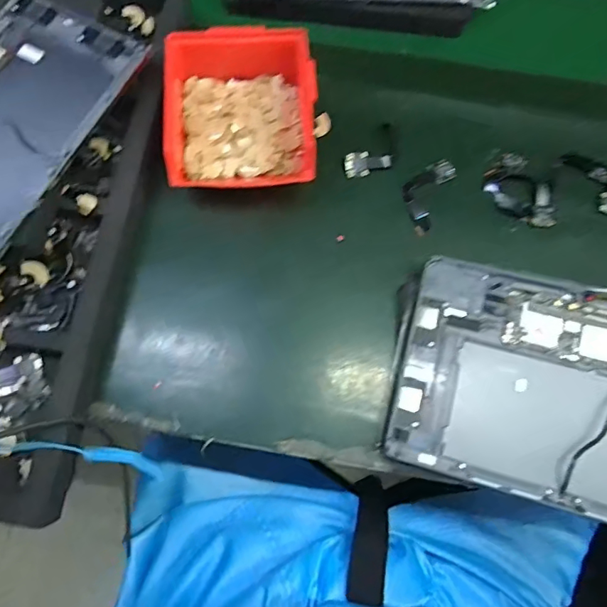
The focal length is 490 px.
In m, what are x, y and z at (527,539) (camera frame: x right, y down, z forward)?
(0.232, 0.245, 0.531)

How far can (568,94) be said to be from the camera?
1.495 ft

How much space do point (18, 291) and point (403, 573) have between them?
40.4 centimetres

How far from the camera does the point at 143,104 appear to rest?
0.409m

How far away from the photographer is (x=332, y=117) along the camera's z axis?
1.517 feet

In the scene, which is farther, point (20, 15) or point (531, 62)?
point (531, 62)

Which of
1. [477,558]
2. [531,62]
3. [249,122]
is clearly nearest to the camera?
[249,122]

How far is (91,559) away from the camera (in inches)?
37.92

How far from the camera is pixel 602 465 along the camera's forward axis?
0.397 metres

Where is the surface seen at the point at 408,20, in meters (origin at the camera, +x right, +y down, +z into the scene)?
(0.102, -0.278, 0.476)

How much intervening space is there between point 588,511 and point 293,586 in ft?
0.783

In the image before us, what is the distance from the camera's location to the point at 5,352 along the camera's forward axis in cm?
37.8

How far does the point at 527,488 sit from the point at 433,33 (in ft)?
1.368

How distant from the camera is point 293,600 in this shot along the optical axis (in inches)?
16.43

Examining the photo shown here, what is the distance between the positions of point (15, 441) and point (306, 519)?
0.932ft

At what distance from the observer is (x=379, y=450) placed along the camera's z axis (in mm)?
381

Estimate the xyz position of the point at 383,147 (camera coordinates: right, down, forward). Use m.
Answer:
(0.074, -0.147, 0.459)

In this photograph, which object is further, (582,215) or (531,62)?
(531,62)

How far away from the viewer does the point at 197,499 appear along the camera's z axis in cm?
52.5

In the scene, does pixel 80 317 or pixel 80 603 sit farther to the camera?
pixel 80 603

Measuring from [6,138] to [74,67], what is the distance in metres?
0.084

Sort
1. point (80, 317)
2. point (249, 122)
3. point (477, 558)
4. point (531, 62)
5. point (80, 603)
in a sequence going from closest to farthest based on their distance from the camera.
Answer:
point (80, 317)
point (249, 122)
point (477, 558)
point (531, 62)
point (80, 603)

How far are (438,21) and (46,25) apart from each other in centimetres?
36.6
